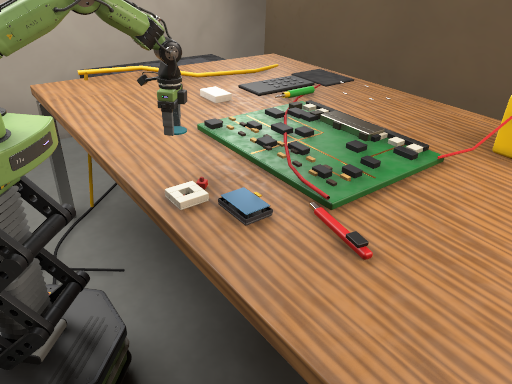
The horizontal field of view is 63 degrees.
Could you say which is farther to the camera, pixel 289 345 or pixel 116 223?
pixel 116 223

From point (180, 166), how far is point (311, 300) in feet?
2.254

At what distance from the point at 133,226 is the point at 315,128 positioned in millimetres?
1239

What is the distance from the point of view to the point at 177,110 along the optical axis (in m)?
1.261

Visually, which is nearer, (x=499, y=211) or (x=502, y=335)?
(x=502, y=335)

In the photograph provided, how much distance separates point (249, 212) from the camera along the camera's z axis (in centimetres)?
106.7

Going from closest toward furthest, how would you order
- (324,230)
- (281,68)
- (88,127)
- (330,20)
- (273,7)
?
(324,230)
(88,127)
(281,68)
(330,20)
(273,7)

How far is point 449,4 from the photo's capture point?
2.097m

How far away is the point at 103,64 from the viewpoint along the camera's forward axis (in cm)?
330.2

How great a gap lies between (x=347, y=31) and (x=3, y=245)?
231.8cm

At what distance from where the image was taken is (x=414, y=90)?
7.818 feet

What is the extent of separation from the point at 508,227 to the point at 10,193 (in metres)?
1.306

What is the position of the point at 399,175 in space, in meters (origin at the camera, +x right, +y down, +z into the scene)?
(0.445, -0.051, 1.296)

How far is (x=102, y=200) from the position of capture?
2558 millimetres

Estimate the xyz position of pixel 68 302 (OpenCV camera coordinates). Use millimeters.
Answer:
(-554, 327, 1236)

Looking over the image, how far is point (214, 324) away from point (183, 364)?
221 millimetres

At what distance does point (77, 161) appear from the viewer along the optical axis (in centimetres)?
300.9

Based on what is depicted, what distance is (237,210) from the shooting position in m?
1.118

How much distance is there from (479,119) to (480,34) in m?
0.484

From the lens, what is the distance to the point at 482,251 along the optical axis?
1009 mm

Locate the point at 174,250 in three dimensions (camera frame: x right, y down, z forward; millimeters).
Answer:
(-421, 302, 2157)

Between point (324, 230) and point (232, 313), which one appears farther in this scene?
point (232, 313)

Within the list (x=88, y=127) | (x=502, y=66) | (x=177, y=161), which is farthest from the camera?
(x=502, y=66)
